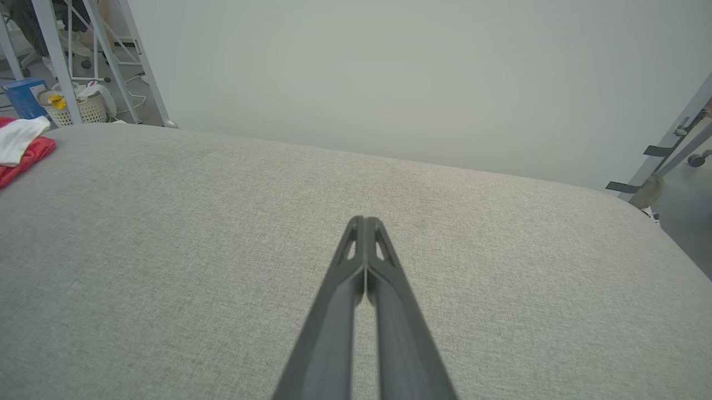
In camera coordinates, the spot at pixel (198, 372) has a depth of 7.0 inches.
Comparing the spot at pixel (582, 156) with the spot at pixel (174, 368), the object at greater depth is the spot at pixel (582, 156).
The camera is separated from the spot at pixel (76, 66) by 66.9 inches.
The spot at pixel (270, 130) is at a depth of 26.3 inches.
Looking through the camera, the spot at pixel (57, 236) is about 10.0 inches away.
